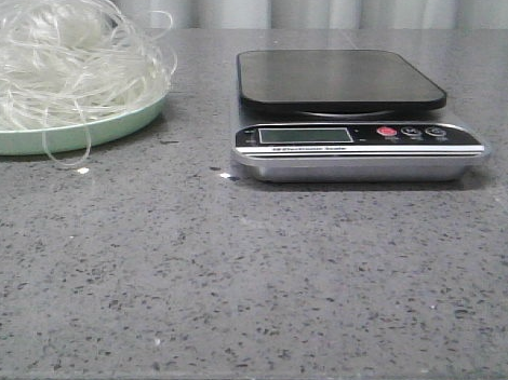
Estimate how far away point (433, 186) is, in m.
0.302
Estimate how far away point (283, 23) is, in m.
0.834
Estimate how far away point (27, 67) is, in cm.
34.7
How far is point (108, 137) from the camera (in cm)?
35.0
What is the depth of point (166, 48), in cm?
77.5
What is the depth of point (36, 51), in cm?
34.1
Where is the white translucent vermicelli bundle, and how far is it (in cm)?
(58, 62), 35.3 cm
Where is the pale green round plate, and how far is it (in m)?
(22, 121), 0.344 m
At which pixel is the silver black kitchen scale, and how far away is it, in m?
(317, 116), 0.347 m
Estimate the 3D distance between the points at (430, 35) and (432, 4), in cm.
4.2
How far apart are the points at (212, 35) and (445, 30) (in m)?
0.349
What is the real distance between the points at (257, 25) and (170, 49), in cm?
13.2
